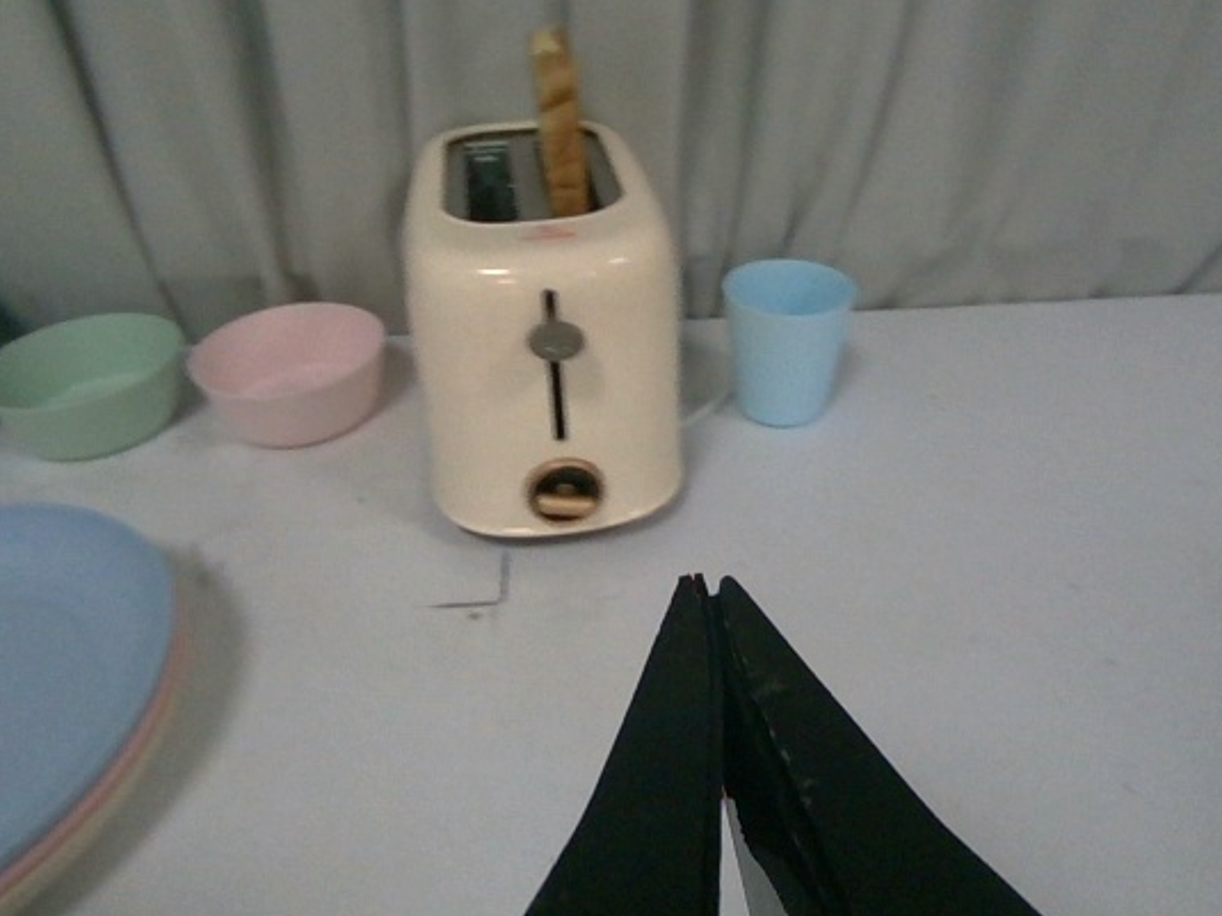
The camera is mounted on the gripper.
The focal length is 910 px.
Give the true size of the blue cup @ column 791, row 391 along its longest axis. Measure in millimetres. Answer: 102 millimetres
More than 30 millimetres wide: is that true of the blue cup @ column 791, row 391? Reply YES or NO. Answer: YES
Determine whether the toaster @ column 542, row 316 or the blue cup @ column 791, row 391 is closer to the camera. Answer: The toaster
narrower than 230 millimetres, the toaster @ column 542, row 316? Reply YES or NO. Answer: YES
